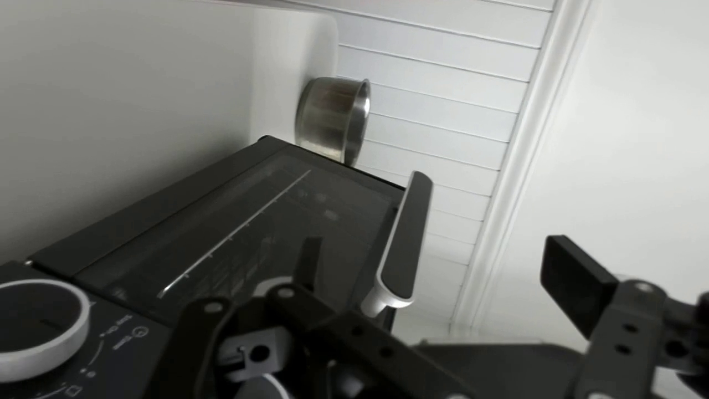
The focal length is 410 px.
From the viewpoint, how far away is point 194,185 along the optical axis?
12.63 inches

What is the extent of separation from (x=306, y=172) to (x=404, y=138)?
2.647 feet

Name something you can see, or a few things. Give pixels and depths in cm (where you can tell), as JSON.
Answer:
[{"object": "door glass", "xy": [238, 238]}, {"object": "metal bowl", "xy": [332, 116], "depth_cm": 56.9}]

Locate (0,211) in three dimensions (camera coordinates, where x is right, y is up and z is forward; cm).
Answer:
(-18.7, -0.5, 21.4)

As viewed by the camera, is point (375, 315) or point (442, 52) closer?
point (375, 315)

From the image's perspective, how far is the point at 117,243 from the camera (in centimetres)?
24.0

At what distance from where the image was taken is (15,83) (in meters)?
0.203

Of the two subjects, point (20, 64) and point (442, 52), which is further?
point (442, 52)

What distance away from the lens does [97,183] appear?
27.2cm

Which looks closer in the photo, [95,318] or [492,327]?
[95,318]

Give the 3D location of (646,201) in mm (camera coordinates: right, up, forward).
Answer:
(781, 0, 1098)

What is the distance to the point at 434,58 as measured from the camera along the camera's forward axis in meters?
1.067

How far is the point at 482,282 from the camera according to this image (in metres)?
1.338

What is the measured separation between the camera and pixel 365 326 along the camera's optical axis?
0.304 feet

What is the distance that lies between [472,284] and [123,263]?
1.257 meters

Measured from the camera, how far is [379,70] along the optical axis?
3.639 feet

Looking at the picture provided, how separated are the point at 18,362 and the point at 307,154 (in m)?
0.322

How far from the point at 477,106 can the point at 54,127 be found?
1020 millimetres
